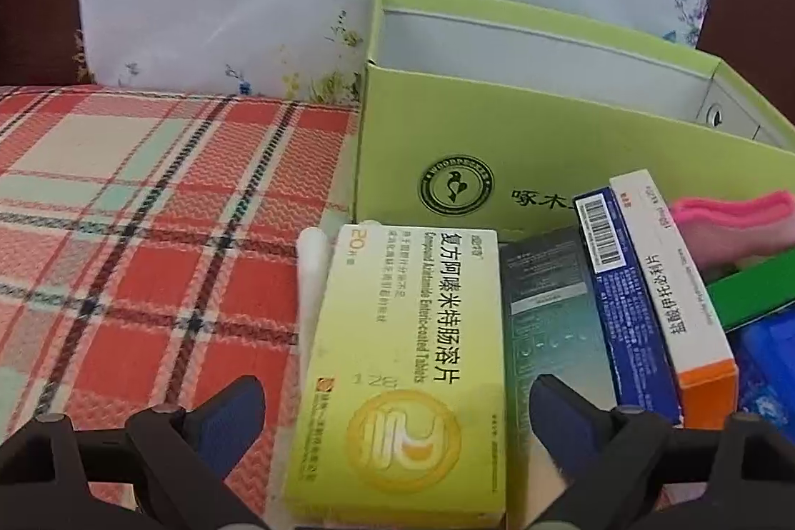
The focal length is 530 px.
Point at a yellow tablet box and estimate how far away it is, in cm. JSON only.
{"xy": [401, 429], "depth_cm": 15.5}
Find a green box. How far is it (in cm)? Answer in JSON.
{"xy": [496, 110], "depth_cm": 21.8}
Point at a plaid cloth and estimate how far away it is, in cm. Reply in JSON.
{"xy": [88, 251], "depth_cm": 22.2}
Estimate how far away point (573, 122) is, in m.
0.22
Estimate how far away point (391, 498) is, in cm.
13.9
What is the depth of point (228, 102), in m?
0.35
